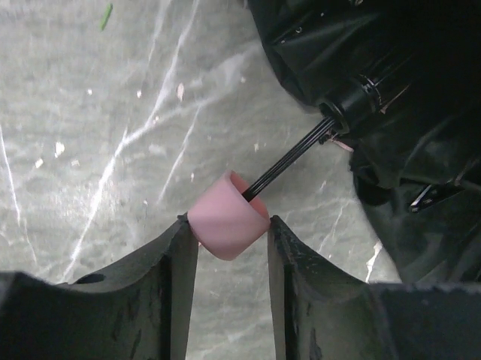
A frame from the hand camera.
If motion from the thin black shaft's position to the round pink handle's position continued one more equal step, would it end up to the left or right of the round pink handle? Left
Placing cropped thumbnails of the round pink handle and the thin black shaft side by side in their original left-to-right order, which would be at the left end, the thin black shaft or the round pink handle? The round pink handle
